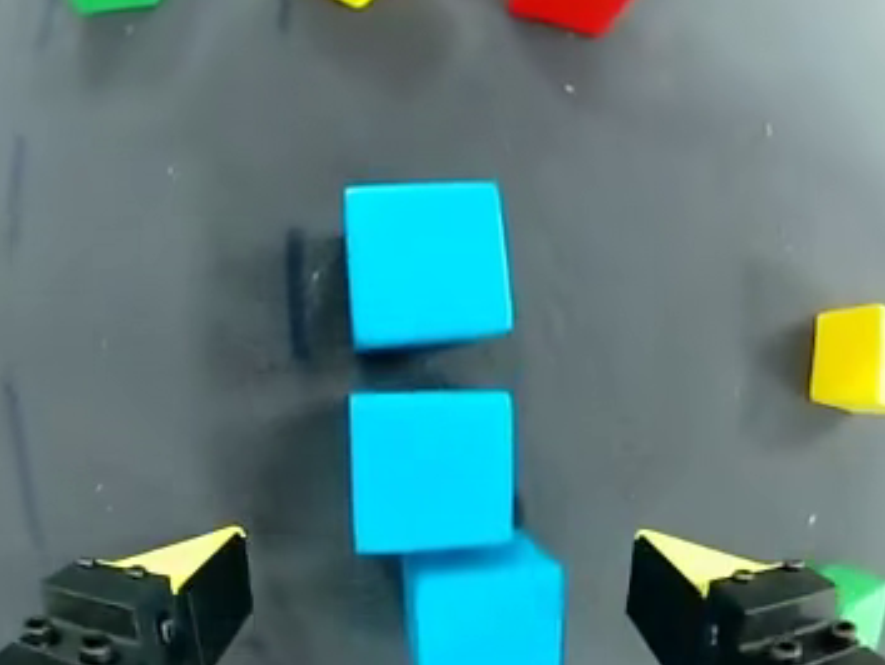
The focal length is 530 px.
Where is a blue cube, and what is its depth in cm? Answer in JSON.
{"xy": [427, 252], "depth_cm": 9.8}
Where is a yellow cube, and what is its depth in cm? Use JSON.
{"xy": [868, 347], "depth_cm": 12.1}
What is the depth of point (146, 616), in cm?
6.4
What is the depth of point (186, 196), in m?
0.12
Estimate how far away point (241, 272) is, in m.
0.12
